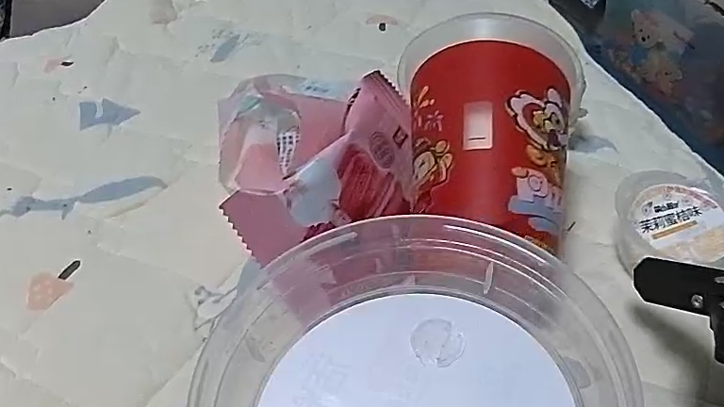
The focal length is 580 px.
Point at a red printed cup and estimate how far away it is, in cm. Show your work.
Pixel: (493, 87)
Edge pixels: (412, 116), (567, 139)
Size in the image = √((567 - 412)² + (139 - 116)²) = 157 px
True size ≈ 6.7 cm
Depth = focal length × true size / size in the image = 580 × 6.7 / 157 = 24.8 cm
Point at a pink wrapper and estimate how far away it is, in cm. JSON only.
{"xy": [299, 176], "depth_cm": 20.7}
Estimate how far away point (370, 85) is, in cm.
27.0
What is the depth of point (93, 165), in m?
0.303
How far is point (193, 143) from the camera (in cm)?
32.3
